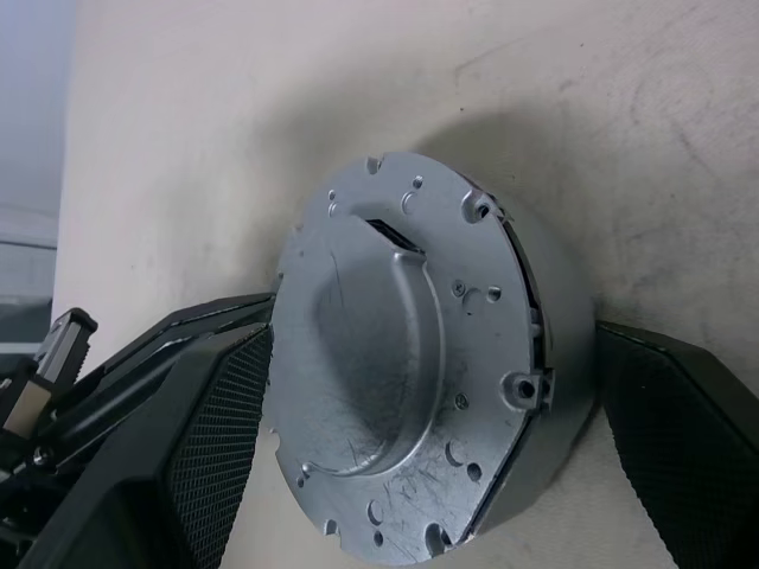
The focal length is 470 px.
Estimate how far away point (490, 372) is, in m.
0.08
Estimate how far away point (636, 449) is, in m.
0.08
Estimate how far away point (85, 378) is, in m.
0.15
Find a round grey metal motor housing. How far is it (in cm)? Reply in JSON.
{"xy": [431, 394], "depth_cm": 8.9}
